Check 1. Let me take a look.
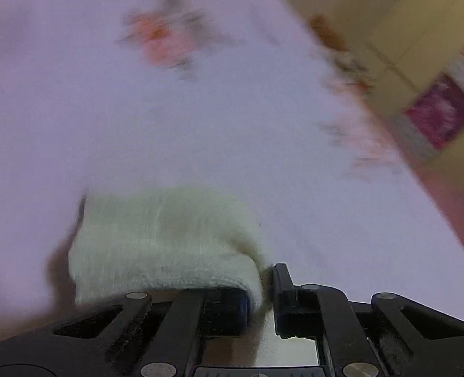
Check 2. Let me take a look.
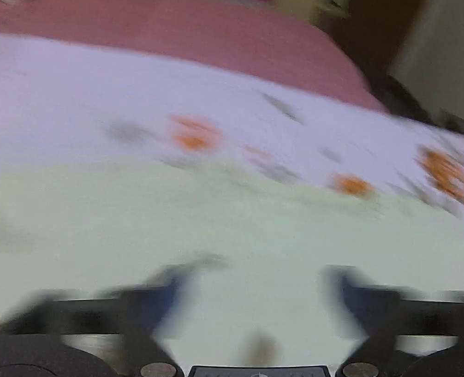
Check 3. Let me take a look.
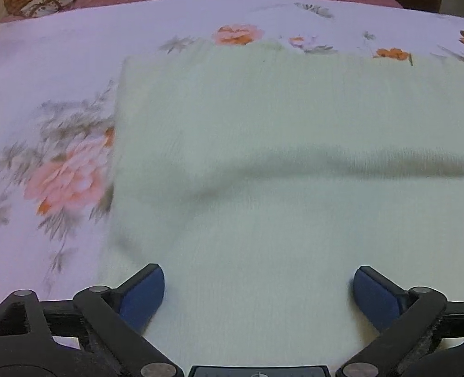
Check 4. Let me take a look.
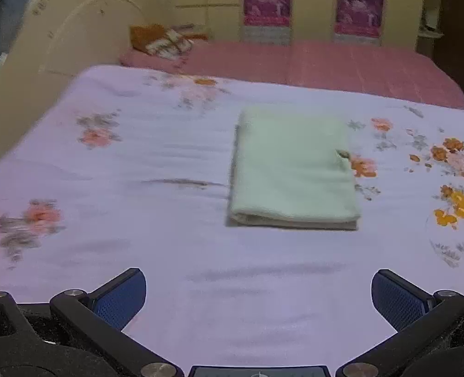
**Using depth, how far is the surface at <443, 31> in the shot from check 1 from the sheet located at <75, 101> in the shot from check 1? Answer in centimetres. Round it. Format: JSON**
{"result_cm": 250}

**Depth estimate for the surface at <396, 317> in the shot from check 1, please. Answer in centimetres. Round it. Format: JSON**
{"result_cm": 8}

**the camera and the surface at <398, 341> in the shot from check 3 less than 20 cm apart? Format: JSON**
{"result": true}

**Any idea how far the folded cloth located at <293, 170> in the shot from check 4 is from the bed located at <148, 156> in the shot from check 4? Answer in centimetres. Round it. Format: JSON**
{"result_cm": 25}

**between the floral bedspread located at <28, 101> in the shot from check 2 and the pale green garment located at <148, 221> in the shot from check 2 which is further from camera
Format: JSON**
{"result": "floral bedspread"}

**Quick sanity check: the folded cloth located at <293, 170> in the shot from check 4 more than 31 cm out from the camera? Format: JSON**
{"result": true}

